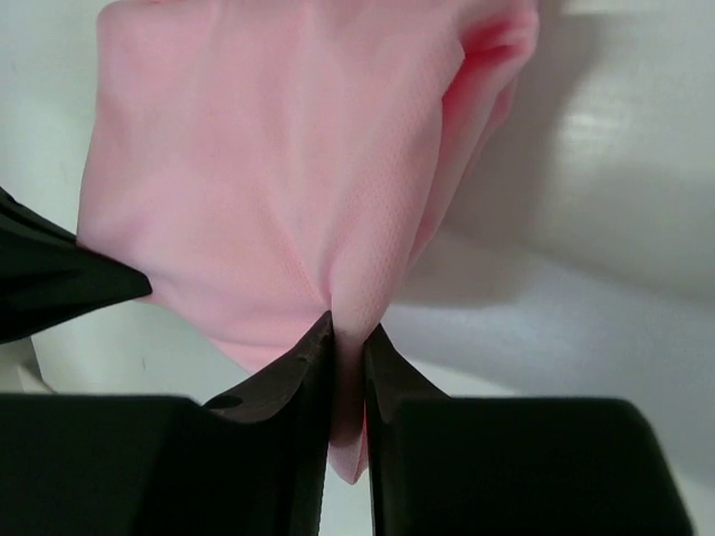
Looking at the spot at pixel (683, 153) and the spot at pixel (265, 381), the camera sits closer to the spot at pixel (265, 381).
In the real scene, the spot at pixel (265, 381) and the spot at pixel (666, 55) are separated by 14 cm, point to point.
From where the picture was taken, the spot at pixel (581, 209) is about 15 cm away.
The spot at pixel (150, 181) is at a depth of 22 cm.
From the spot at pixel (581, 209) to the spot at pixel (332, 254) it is 9 cm.
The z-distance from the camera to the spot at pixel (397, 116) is 12 cm.
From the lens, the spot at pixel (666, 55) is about 13 cm away.
